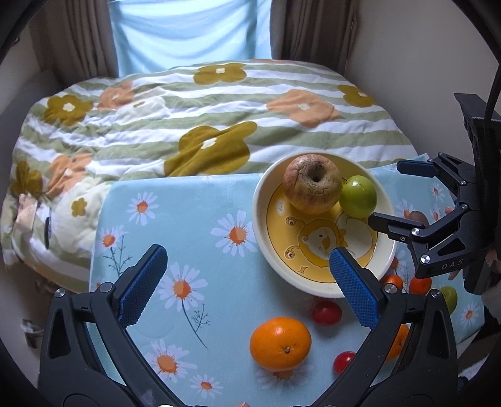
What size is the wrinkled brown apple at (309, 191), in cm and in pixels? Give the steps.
Physical size ≈ 6.9 cm
Edges: (305, 213), (318, 154)
Size in the image = √((318 - 305)² + (213 - 154)²) = 60 px
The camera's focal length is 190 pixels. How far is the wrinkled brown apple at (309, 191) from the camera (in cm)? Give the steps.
Depth = focal length × physical size / size in the image = 190 × 6.9 / 60 = 21.9 cm
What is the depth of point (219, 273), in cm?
20.7
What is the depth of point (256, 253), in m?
0.222
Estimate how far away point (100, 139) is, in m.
0.615
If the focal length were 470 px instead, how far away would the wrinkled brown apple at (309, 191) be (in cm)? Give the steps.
Depth = focal length × physical size / size in the image = 470 × 6.9 / 60 = 54.0 cm
